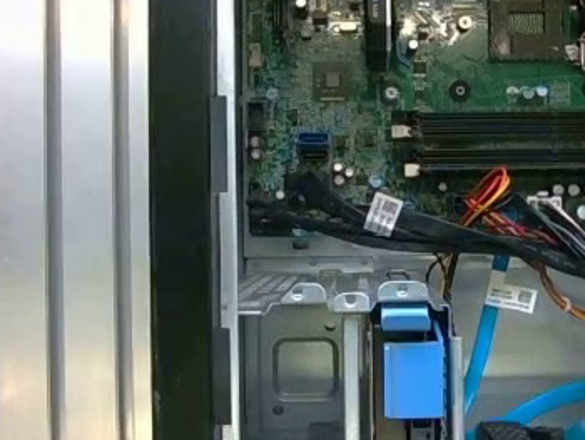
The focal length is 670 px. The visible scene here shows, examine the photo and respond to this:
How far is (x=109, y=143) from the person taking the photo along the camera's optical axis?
0.40 metres

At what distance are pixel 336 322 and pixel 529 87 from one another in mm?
171

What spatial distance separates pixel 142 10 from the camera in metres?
0.40

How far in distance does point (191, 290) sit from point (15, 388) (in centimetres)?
24.3

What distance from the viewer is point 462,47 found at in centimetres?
36.2

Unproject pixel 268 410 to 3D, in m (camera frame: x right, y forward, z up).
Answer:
(-0.013, 0.388, -0.109)

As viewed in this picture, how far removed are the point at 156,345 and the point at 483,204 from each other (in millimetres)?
161

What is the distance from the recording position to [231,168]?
22.3 cm

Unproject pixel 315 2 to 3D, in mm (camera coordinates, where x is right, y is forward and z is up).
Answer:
(13, 356, 118)

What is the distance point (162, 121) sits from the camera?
0.22m

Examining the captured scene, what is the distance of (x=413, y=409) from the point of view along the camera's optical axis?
229mm

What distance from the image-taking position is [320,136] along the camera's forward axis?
14.37 inches

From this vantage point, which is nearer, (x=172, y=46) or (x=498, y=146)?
(x=172, y=46)

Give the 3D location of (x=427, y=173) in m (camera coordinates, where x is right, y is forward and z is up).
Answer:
(0.072, 0.349, 0.025)

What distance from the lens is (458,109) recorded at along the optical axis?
0.36 m

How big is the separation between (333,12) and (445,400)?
22.7cm

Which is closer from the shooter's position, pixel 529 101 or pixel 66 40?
pixel 529 101

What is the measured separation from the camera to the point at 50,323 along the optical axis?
0.41 m

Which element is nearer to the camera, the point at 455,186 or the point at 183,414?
the point at 183,414

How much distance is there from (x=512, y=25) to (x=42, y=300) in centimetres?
31.4

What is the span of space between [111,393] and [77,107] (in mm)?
169

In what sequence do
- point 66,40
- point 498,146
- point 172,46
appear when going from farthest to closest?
1. point 66,40
2. point 498,146
3. point 172,46

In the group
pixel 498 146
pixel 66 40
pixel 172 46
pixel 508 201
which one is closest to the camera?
pixel 172 46
